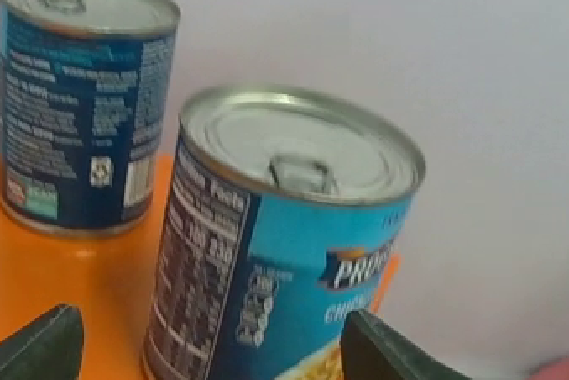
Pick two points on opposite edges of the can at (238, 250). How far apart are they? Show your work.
True size: about 7.7 cm
Opposite edges: (165, 221), (370, 302)
Apparent size = sqrt((370 - 165)^2 + (302 - 221)^2) = 220 px
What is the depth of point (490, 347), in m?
0.666
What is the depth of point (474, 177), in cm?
54.5
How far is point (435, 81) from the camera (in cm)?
49.1
